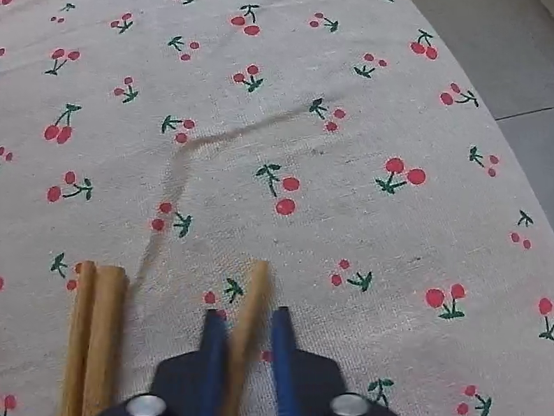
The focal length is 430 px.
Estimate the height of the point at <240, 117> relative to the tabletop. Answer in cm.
0.0
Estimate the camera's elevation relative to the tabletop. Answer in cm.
12.9
